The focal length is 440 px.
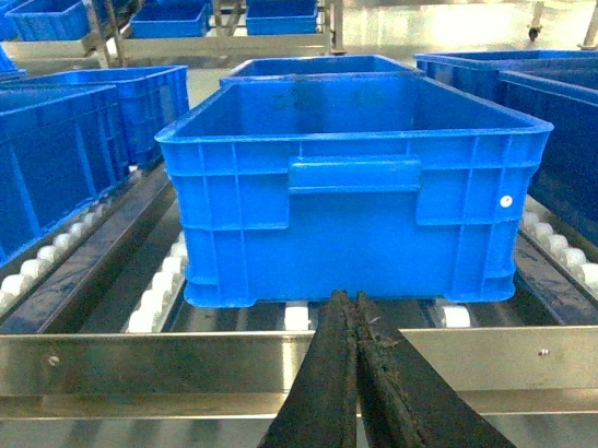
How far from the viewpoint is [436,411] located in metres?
0.064

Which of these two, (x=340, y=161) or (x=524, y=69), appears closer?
(x=340, y=161)

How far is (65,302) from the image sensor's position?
425mm

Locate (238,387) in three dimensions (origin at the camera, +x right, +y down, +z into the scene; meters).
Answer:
(-0.051, 0.139, 0.363)

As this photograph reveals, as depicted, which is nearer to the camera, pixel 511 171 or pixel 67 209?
pixel 511 171

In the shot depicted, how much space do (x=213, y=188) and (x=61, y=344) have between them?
0.177 meters

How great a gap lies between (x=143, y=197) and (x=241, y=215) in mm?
365

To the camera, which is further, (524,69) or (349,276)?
(524,69)

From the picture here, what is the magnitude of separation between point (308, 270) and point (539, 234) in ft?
1.063

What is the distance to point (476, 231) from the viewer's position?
0.381 m

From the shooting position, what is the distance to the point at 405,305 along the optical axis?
1.382ft

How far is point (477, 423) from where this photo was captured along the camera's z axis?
0.205ft

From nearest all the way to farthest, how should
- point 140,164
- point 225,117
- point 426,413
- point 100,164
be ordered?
point 426,413 < point 225,117 < point 100,164 < point 140,164

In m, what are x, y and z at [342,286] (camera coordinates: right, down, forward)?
(0.040, 0.059, 0.404)

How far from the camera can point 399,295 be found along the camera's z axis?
412 millimetres

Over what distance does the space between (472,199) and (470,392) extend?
168mm

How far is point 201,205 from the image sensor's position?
36.6cm

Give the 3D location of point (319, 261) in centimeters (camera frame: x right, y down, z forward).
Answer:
(1.8, 3.4, 39.0)

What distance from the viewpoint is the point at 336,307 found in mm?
92

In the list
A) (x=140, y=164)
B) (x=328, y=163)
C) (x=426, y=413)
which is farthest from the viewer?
(x=140, y=164)

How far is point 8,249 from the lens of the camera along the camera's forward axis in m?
0.500

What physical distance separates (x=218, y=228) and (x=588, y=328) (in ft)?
1.034

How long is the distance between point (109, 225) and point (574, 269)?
0.563 meters
